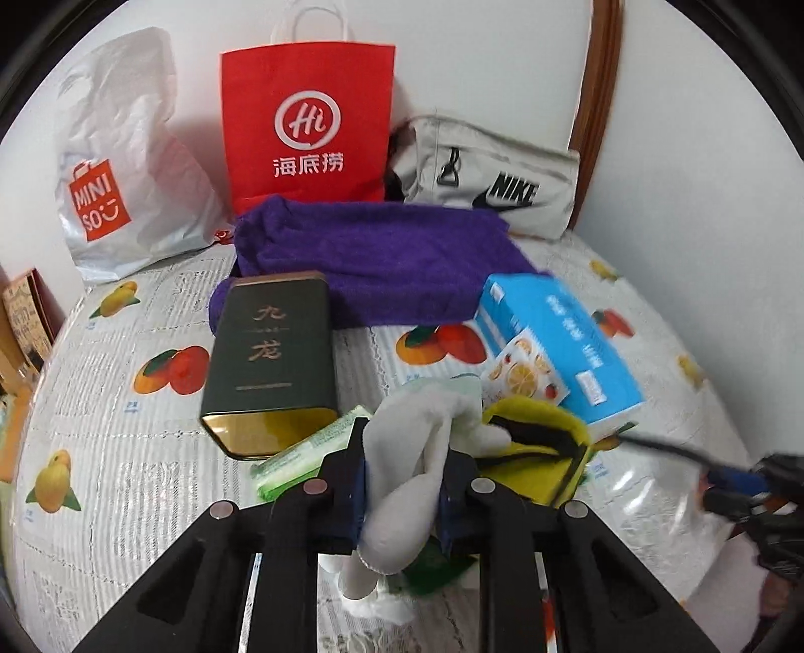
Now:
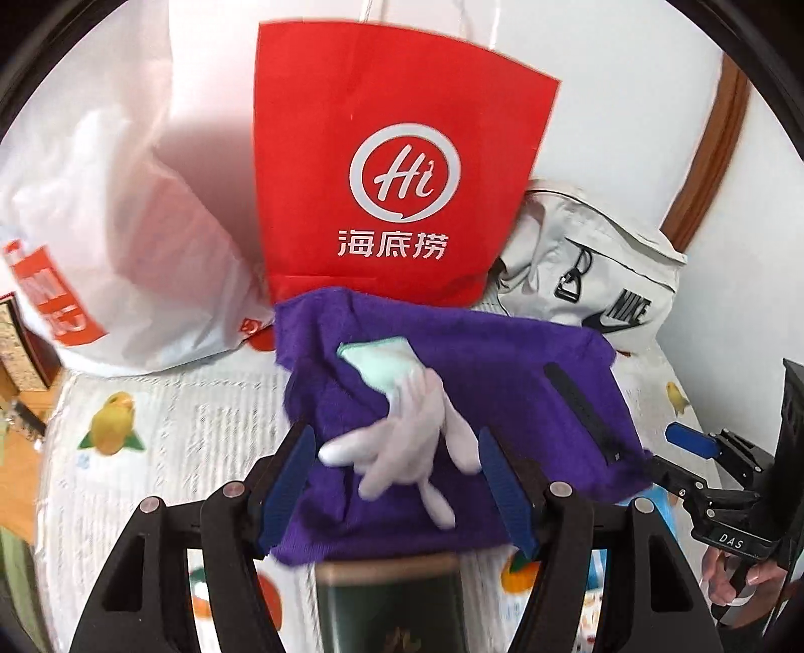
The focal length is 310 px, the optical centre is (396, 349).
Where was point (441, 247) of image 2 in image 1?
[340, 162]
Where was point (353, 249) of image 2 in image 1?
[283, 171]
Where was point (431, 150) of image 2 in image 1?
[319, 103]
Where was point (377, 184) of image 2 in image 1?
[291, 128]
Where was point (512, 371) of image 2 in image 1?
[409, 237]
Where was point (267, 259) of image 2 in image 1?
[232, 187]
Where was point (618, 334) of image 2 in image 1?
[513, 214]
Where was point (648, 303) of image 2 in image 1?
[536, 186]
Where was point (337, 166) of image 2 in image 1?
[268, 122]
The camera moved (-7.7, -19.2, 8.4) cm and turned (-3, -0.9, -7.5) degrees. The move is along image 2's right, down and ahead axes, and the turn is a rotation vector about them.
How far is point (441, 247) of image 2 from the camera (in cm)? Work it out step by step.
Match in image 1: (340, 162)
Lens distortion: too large to triangulate
Estimated depth: about 26.7 cm
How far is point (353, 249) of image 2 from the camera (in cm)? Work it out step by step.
Match in image 1: (283, 171)
Lens distortion: too large to triangulate
Estimated depth: about 25.3 cm
